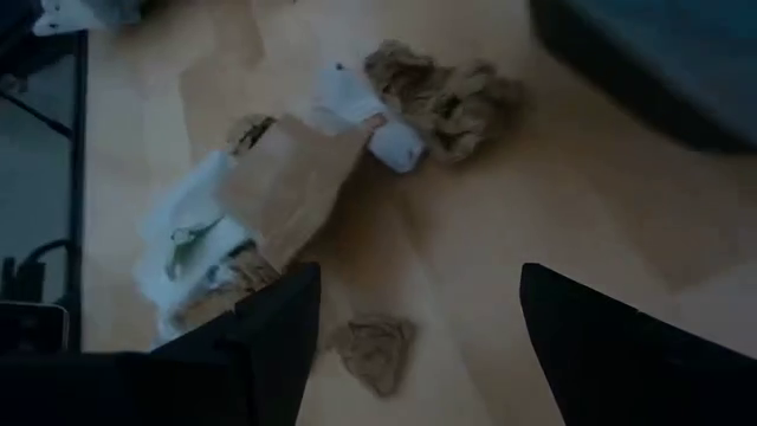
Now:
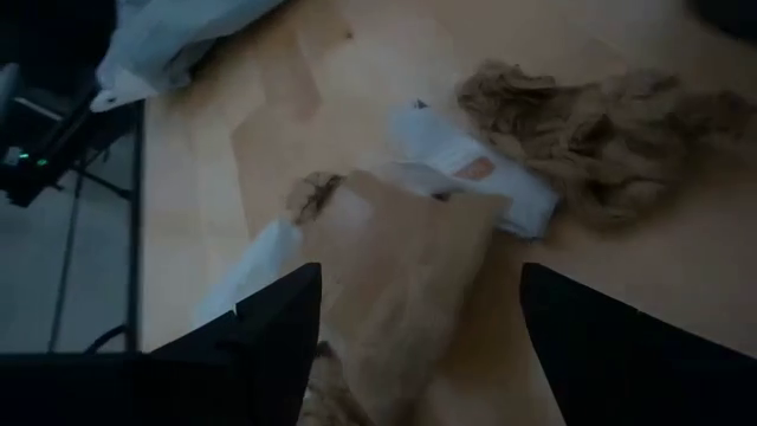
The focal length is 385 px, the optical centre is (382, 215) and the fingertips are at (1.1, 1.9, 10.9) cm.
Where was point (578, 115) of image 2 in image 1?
[447, 88]
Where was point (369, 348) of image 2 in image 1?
[278, 239]
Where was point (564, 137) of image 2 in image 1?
[431, 102]
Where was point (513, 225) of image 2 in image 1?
[392, 161]
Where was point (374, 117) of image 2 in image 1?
[305, 73]
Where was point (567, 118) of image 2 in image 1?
[439, 90]
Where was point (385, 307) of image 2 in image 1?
[291, 214]
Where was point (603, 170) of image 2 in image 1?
[448, 125]
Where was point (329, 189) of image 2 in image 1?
[263, 128]
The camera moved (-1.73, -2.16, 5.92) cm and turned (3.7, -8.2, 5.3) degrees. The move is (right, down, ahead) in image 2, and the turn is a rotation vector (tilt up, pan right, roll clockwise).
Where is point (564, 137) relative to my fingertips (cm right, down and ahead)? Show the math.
In image 1: (431, 102)
Lens distortion: small
With the camera's turn undone = (431, 102) rotated by (-3.7, 8.2, -5.3) degrees = (477, 119)
Disparity in x = 477 - 564 = -87 px
Pixels from centre = 477 - 382 = 95 px
Depth = (focal length * move right - pixels from centre * move ahead) / disparity = (385 * (-1.73) - 95 * 5.92) / (-87) = (-666.05 - 562.4) / (-87) = -1228.45 / (-87) = 14.1 cm
Right of the camera = (x - centre x) * depth / focal length = (564 - 382) * 14.1 / 385 = 6.7 cm
Down from the camera = (y - centre y) * depth / focal length = (137 - 215) * 14.1 / 385 = -2.9 cm
From the fingertips = (right, down, depth) - fingertips = (6.7, -2.9, 14.1) - (1.1, 1.9, 10.9) = (5.6, -4.8, 3.2) cm
Between the fingers? no
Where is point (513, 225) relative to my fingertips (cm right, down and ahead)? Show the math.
In image 1: (392, 161)
Lens distortion: small
With the camera's turn undone = (392, 161) rotated by (-3.7, 8.2, -5.3) degrees = (443, 182)
Disparity in x = 443 - 513 = -70 px
Pixels from centre = 443 - 382 = 61 px
Depth = (focal length * move right - pixels from centre * move ahead) / disparity = (385 * (-1.73) - 61 * 5.92) / (-70) = (-666.05 - 361.12) / (-70) = -1027.17 / (-70) = 14.7 cm
Right of the camera = (x - centre x) * depth / focal length = (513 - 382) * 14.7 / 385 = 5.0 cm
Down from the camera = (y - centre y) * depth / focal length = (225 - 215) * 14.7 / 385 = 0.4 cm
From the fingertips = (right, down, depth) - fingertips = (5.0, 0.4, 14.7) - (1.1, 1.9, 10.9) = (3.9, -1.5, 3.8) cm
Between the fingers? no
